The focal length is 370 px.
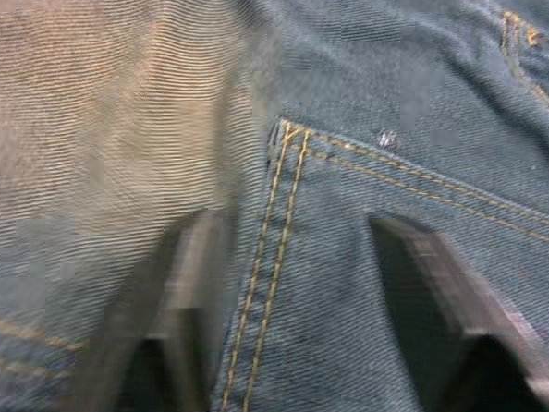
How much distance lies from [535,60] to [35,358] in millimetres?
213

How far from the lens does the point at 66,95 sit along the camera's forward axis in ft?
0.320

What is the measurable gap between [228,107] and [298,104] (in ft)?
0.074

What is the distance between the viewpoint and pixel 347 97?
12.9 centimetres

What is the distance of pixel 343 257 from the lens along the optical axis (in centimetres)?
10.5

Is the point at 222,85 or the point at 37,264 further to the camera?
the point at 222,85

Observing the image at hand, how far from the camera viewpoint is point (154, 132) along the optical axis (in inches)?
4.10

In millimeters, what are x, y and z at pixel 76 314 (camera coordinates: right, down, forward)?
(-45, 25, 83)

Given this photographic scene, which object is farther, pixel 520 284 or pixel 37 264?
pixel 520 284

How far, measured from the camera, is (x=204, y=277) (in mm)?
72

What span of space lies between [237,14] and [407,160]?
76 millimetres

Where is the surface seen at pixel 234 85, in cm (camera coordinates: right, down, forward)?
(-1.3, -3.8, 11.6)

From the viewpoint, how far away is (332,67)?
129 millimetres

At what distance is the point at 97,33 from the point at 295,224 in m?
0.078

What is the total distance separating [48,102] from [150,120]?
0.084ft

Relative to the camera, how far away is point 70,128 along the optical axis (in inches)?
3.75

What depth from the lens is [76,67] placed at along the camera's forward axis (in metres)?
0.100

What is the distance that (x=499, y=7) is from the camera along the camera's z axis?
16.3 centimetres

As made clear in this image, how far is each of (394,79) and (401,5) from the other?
32 millimetres

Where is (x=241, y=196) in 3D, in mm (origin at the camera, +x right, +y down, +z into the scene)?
(-9, -3, 105)

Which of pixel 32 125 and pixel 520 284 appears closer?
pixel 32 125
